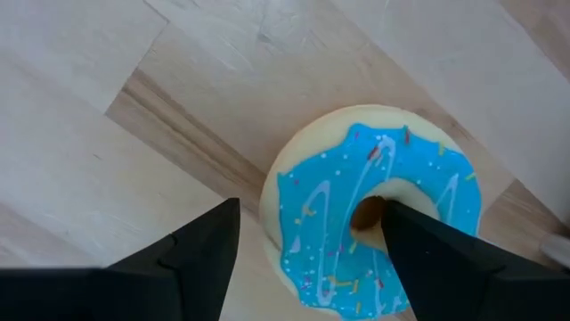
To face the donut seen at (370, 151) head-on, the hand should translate 1.8 cm to the right and 2.5 cm up.
